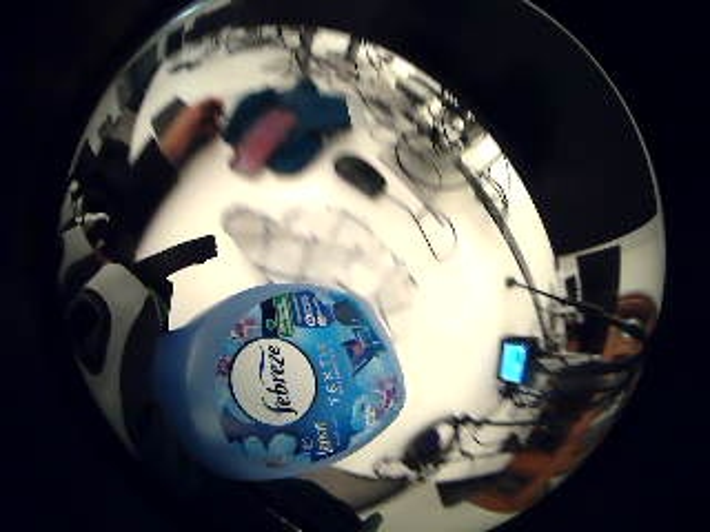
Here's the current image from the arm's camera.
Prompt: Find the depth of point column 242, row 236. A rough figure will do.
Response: It's roughly 21 centimeters from the lens.

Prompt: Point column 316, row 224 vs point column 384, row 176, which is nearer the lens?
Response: Point column 316, row 224.

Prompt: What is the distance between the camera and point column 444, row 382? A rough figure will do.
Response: Point column 444, row 382 sits about 27 centimeters away.

